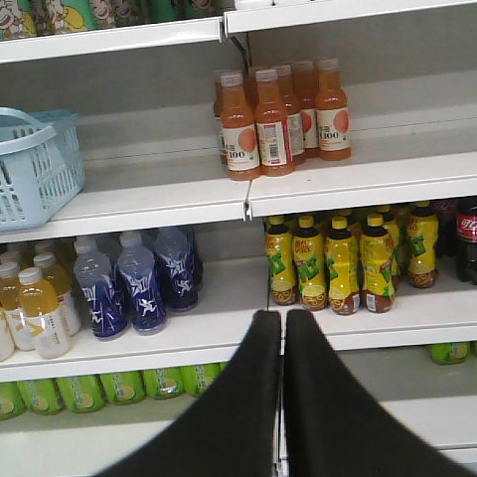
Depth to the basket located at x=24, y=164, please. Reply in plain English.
In camera coordinates, the basket located at x=24, y=164 has a depth of 31.3 in.

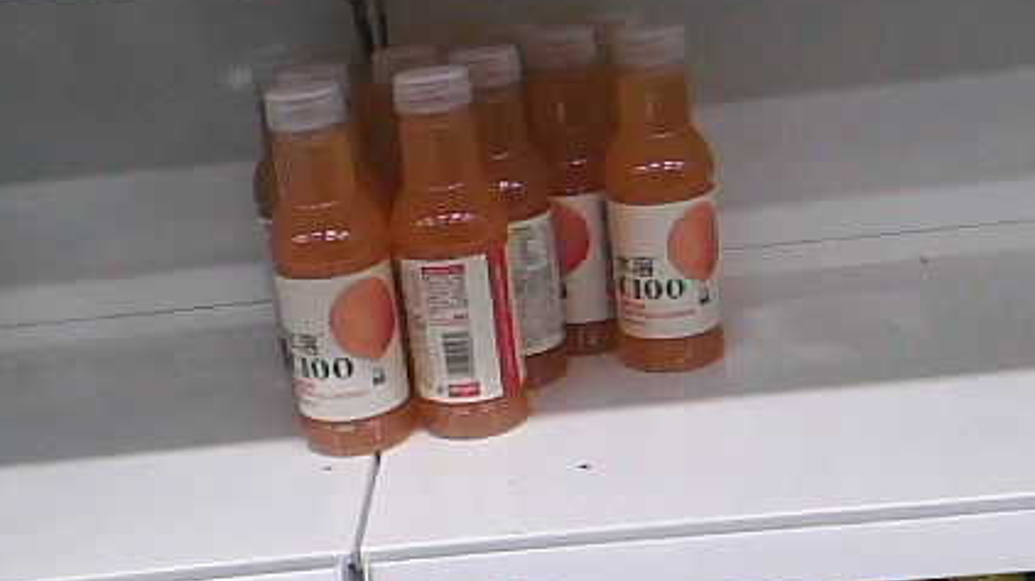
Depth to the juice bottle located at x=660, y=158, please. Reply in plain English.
In camera coordinates, the juice bottle located at x=660, y=158 has a depth of 26.9 in.

